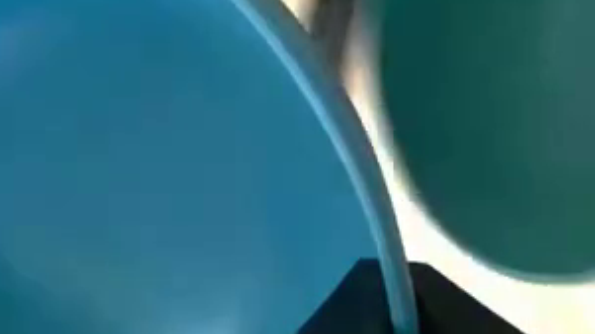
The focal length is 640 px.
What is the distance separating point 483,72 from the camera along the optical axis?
26.3cm

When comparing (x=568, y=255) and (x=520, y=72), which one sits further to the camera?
(x=520, y=72)

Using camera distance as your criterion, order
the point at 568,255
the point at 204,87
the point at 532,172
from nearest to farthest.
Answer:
the point at 204,87
the point at 568,255
the point at 532,172

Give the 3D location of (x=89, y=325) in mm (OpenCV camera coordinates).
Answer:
(-47, 36, 149)

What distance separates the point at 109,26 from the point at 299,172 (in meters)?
0.05

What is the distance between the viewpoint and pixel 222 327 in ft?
0.46

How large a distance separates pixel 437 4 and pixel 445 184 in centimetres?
7.7

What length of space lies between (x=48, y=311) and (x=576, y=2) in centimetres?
22.3

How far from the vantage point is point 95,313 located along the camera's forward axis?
0.15 metres

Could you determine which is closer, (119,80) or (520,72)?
(119,80)

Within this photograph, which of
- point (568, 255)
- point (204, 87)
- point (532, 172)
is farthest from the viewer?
point (532, 172)

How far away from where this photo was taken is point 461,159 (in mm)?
250

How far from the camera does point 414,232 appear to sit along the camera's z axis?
0.54m

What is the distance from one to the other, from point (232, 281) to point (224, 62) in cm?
4.7

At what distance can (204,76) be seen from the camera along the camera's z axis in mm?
121

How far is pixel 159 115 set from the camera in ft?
0.43

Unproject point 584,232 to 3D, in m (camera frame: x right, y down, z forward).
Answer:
(0.098, 0.022, 0.211)

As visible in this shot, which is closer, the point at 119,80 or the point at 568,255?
the point at 119,80

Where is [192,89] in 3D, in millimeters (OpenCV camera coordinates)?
(-20, -15, 125)

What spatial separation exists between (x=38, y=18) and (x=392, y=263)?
0.287 ft

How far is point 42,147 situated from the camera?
0.464ft

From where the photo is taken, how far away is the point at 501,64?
0.860 ft
